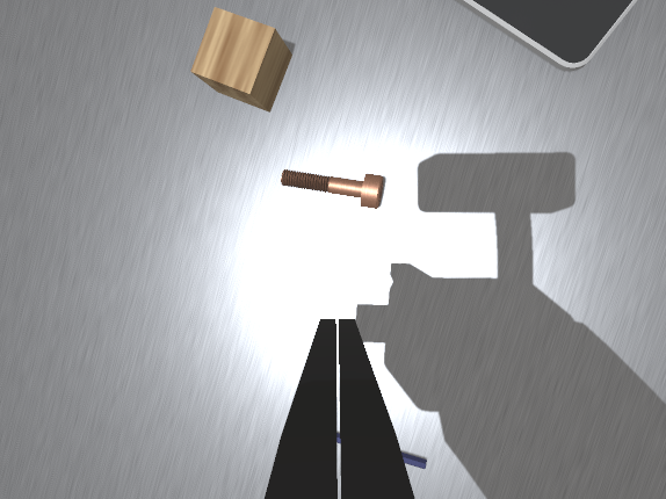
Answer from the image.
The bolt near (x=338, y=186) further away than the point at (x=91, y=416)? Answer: no
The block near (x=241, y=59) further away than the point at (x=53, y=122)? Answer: no
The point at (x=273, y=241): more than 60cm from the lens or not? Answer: no
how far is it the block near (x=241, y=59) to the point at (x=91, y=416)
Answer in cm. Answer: My estimate is 24.7cm.
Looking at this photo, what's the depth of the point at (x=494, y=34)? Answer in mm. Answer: Approximately 267mm.
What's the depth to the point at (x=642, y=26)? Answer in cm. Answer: Its depth is about 25.5cm.
